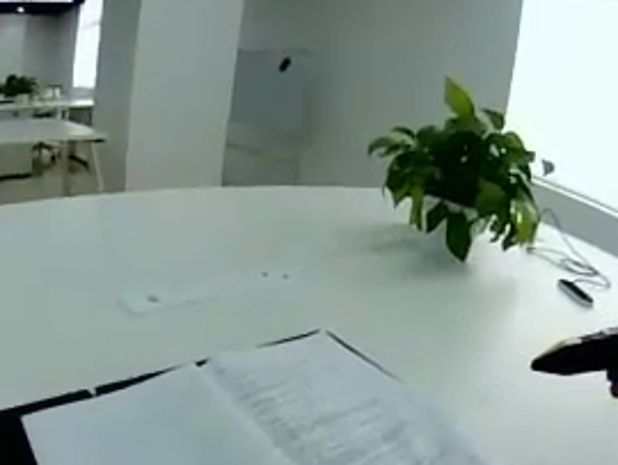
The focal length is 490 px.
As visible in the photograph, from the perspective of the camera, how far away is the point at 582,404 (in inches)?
21.64

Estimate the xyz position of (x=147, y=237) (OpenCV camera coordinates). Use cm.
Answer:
(-29.2, 0.3, 84.8)

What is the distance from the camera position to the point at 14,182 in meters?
4.168

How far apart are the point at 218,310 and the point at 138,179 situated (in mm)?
2501

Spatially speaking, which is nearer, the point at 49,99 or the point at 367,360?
the point at 367,360

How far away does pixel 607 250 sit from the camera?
2.143 m

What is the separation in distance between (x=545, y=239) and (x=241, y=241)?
1.203 meters

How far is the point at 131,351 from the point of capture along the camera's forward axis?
1.586ft

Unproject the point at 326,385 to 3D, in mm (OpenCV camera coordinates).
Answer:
(19, 155, 476)

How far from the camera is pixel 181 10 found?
2.708 metres

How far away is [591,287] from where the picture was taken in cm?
115.1

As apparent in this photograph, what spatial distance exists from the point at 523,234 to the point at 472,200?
181mm

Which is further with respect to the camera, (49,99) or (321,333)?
(49,99)

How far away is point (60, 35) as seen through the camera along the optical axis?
6290 millimetres

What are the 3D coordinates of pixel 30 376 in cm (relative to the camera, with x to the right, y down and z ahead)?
(-27.3, 13.4, 40.2)

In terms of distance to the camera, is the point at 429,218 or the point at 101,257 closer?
the point at 101,257

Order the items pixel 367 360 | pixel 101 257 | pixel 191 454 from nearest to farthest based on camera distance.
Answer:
pixel 191 454 < pixel 367 360 < pixel 101 257

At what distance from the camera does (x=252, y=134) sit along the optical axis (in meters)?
3.816

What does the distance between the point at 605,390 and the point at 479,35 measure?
246.4cm

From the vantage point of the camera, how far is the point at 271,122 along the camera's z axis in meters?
3.598

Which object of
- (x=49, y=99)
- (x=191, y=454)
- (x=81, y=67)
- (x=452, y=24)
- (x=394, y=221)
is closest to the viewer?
(x=191, y=454)

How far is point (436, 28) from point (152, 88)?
175.2 cm

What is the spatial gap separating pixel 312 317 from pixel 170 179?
2.614 m
